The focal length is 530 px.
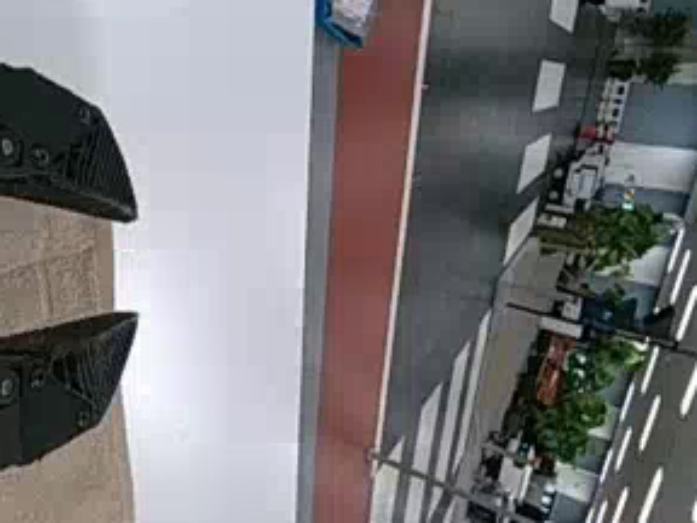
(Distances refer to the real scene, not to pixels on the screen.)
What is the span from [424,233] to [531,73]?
2.874 m

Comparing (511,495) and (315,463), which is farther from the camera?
(511,495)

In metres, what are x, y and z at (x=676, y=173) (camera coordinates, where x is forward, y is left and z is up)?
(13.671, -8.229, 2.225)

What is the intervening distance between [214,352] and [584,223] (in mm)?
9259

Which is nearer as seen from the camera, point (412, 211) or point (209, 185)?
point (209, 185)

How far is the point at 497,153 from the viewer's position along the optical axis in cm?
498.7

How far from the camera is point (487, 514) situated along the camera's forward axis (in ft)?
25.593

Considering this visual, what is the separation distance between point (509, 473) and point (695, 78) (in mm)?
10868

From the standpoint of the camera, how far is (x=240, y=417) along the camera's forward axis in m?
0.453

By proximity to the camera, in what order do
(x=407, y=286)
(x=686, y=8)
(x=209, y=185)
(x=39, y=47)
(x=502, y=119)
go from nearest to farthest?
(x=39, y=47) < (x=209, y=185) < (x=407, y=286) < (x=502, y=119) < (x=686, y=8)

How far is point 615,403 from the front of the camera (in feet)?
47.501

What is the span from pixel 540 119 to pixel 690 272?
20.391ft

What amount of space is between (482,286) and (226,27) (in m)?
5.626

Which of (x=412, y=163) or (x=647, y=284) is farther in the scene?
(x=647, y=284)

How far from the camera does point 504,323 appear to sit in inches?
290.76

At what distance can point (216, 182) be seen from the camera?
1.180 feet

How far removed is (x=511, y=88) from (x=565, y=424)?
751.2cm

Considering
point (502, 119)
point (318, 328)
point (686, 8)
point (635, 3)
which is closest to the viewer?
point (318, 328)

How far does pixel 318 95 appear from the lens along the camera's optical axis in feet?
6.566

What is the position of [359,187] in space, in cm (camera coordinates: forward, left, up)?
(257.6, -4.9, 36.0)

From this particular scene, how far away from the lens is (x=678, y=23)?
12.501 m

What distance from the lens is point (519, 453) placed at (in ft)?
24.122

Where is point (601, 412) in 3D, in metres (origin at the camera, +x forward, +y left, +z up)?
(10.632, -4.990, -3.001)
